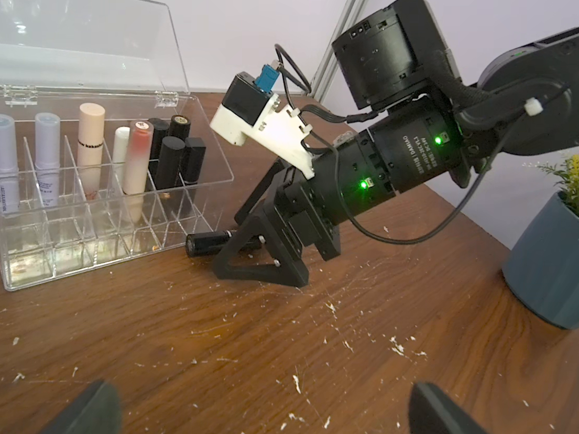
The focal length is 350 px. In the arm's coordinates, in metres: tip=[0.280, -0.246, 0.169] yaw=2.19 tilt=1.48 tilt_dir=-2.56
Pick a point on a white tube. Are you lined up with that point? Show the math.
White tube: pixel (2, 144)
Spot straight below the gripper: below the image
Offset right in the image: about -0.172 m
Offset up in the image: about 0.181 m
Image right, in the arm's axes = (cos(yaw), sin(yaw)) = (cos(2.19), sin(2.19)) = (-0.580, 0.814)
Image up, in the arm's axes = (-sin(yaw), cos(yaw)) = (-0.814, -0.580)
Move = offset right * image right + offset up * image up = -0.172 * (-0.580, 0.814) + 0.181 * (-0.814, -0.580) = (-0.048, -0.245) m
Goal = tip + move = (0.280, -0.246) + (-0.048, -0.245) = (0.232, -0.491) m
Distance to move = sqrt((-0.048)^2 + (-0.245)^2) = 0.250 m
Lined up (within 0.02 m)? 0.250 >= 0.02, so no
